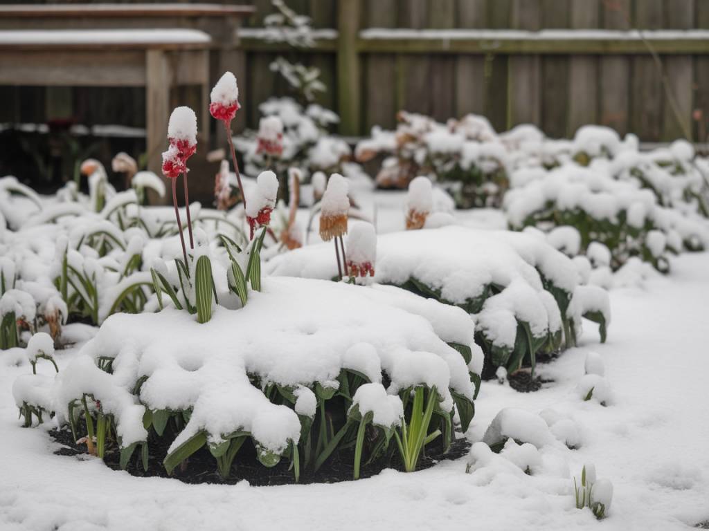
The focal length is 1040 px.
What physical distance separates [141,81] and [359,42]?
1.94m

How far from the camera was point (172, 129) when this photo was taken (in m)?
2.56

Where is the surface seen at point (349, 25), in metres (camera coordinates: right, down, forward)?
(-0.04, -1.72, 7.39)

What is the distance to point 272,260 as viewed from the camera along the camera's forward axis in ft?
11.7

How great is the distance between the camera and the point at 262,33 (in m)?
7.44

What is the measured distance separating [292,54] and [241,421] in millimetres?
5533

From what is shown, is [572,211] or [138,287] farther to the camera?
[572,211]

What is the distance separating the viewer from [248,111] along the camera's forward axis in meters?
7.64

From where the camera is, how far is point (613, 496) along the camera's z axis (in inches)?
92.0

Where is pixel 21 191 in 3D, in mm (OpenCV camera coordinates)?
(-1386, -309, 4305)

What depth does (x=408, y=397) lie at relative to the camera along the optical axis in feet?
8.25

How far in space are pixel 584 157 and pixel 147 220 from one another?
266 centimetres

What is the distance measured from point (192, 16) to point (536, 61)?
2.51m

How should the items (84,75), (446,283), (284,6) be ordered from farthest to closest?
(284,6) > (84,75) > (446,283)

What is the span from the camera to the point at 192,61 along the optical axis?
6430 mm

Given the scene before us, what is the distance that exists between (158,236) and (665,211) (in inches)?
99.1

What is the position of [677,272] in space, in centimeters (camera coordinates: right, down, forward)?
(159, 4, 509)

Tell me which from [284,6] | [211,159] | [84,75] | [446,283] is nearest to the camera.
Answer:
[446,283]

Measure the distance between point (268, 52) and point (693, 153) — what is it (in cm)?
323

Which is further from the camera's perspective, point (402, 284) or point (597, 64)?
point (597, 64)

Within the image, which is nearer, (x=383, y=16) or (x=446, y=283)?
(x=446, y=283)

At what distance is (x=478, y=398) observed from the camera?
3.08 metres

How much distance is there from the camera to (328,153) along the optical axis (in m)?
6.79
